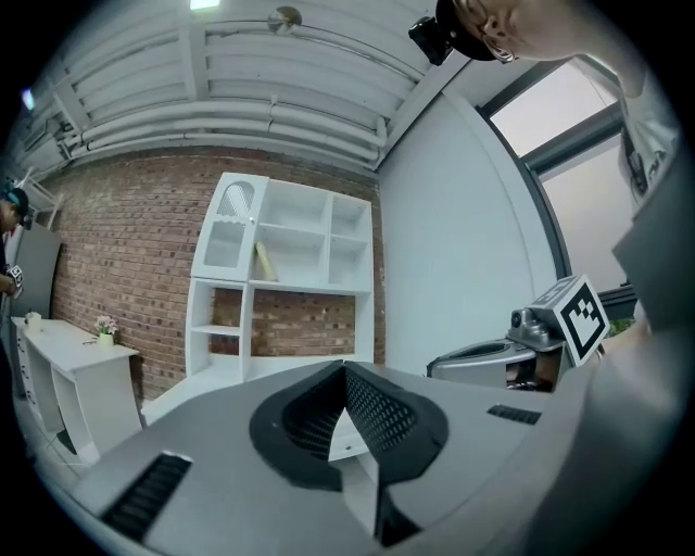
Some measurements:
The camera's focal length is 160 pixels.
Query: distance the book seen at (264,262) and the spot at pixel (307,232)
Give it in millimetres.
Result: 298 mm
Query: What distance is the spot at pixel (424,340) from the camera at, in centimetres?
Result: 100.4 cm
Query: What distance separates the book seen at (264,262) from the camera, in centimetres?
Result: 80.3 cm
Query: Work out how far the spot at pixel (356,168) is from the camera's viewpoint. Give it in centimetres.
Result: 155.8 cm
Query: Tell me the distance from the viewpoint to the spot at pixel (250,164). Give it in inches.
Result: 45.1 in
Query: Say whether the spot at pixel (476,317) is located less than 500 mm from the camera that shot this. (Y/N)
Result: N
